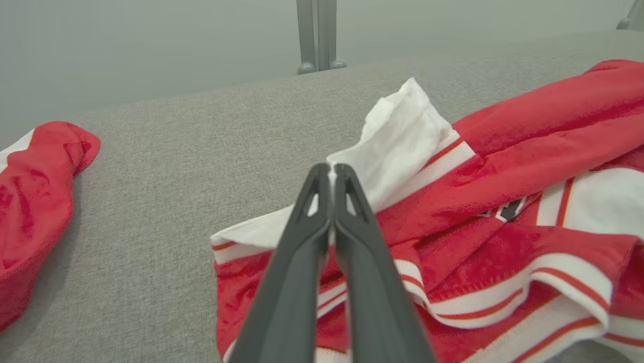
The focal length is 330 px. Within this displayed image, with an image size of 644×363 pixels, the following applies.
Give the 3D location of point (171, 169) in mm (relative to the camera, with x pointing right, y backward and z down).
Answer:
(-120, -260, -10)

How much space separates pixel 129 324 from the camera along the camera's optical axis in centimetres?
17.5

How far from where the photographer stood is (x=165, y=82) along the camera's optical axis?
2.085ft

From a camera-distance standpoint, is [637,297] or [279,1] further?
[279,1]

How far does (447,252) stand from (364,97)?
19.8 centimetres

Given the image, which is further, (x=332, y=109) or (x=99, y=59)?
(x=99, y=59)

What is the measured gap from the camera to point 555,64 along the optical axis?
381mm

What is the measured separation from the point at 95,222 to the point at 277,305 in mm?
218

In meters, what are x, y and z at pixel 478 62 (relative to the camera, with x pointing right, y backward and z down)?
(0.194, -0.393, -0.148)

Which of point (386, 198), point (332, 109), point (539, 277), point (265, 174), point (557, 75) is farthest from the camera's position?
point (557, 75)

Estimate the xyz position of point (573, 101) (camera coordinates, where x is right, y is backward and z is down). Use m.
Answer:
(0.174, -0.218, -0.055)

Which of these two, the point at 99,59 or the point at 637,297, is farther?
the point at 99,59

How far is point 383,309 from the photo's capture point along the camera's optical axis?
6.4cm

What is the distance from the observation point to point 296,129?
11.46 inches

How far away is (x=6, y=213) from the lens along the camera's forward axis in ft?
0.699

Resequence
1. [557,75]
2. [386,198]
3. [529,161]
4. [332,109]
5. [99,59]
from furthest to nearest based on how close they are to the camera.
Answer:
[99,59] > [557,75] > [332,109] > [529,161] > [386,198]

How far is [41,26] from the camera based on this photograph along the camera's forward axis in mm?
506

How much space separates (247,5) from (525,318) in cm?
63.4

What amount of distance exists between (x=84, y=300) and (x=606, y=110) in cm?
35.1

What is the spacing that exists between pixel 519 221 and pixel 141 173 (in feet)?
0.882

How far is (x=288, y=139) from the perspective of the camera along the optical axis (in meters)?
0.281

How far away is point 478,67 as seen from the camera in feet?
1.243

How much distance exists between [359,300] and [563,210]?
18.3cm
